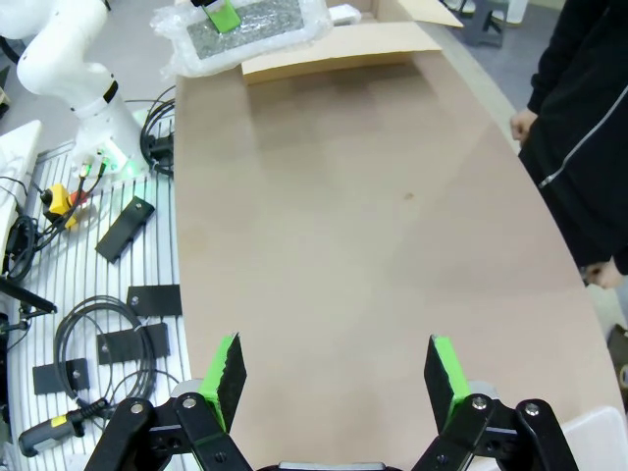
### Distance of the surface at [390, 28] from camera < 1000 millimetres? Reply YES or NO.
YES

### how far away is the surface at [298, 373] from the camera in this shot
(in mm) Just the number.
421

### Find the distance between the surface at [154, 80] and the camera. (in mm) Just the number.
1889

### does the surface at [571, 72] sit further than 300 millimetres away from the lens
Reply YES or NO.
YES

